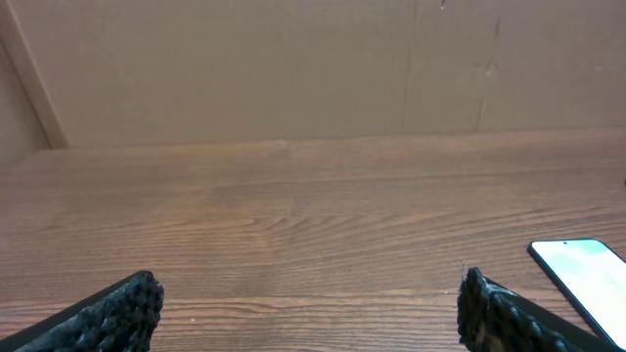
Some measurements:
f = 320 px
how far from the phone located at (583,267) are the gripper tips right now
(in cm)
The phone located at (583,267) is 34.4 centimeters away.
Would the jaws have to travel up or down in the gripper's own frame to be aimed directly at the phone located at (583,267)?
You'd move down.
